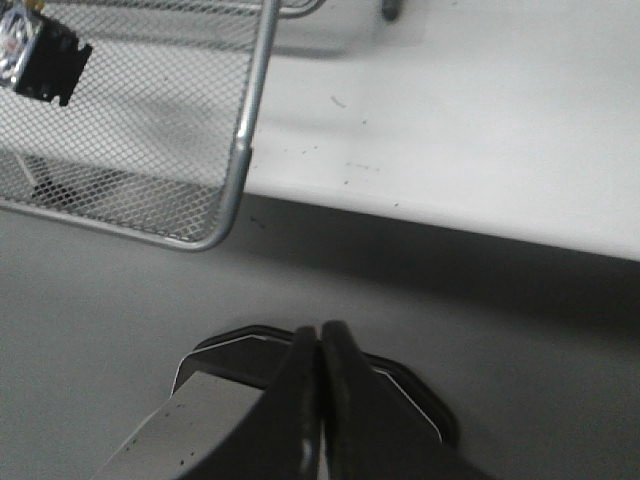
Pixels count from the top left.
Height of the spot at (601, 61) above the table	0 mm
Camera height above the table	276 mm
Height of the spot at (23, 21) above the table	104 mm
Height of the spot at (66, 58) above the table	83 mm
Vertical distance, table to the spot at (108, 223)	92 mm
